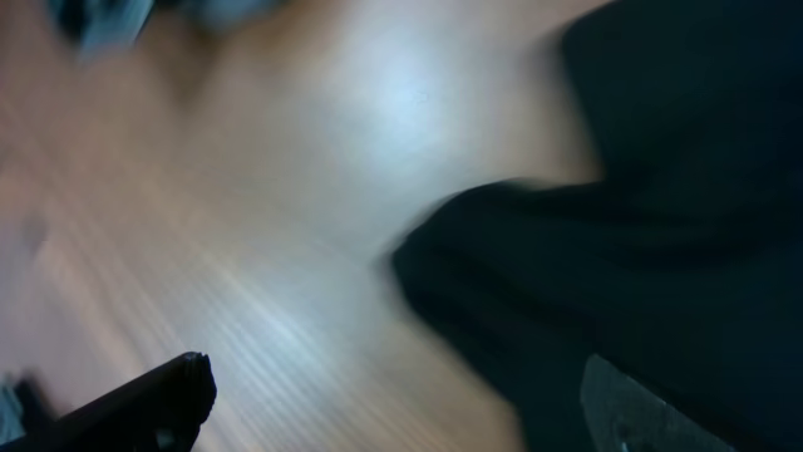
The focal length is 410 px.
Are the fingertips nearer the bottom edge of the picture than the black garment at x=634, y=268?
Yes.
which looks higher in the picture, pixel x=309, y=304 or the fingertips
In the picture, pixel x=309, y=304 appears higher than the fingertips.
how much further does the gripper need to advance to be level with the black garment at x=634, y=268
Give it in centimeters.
Roughly 8.0 cm.
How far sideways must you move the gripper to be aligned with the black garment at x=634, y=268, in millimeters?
Should be 102 mm to the right.
